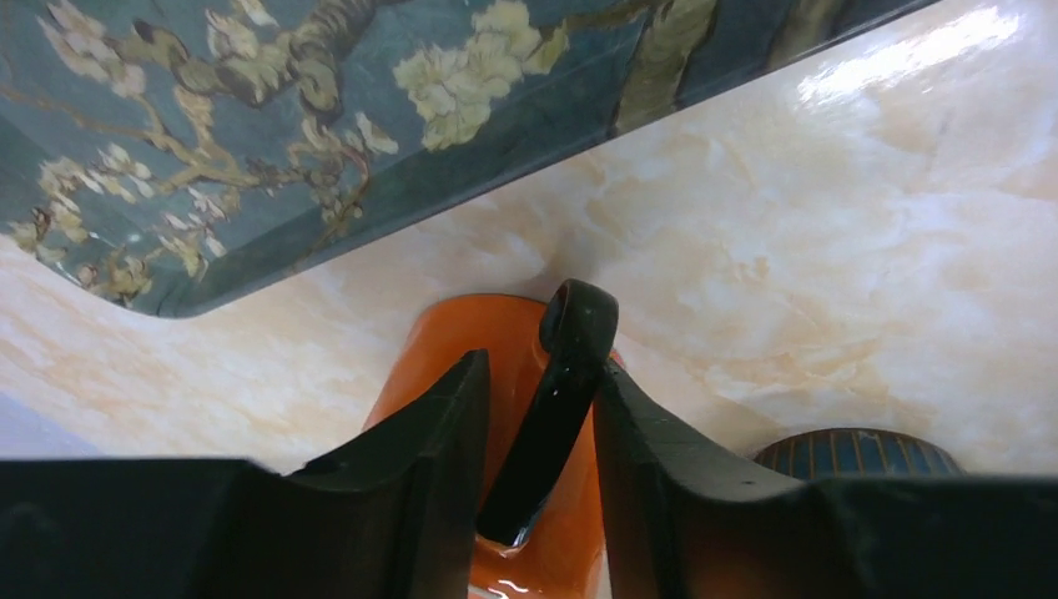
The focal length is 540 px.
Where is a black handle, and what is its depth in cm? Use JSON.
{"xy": [578, 325], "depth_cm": 13.0}
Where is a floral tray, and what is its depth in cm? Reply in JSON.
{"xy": [236, 134], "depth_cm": 15.2}
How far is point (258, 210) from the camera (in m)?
0.172
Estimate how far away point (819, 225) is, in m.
0.134
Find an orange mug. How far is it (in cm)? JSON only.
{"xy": [549, 342], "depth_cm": 13.7}
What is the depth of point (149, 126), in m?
0.157
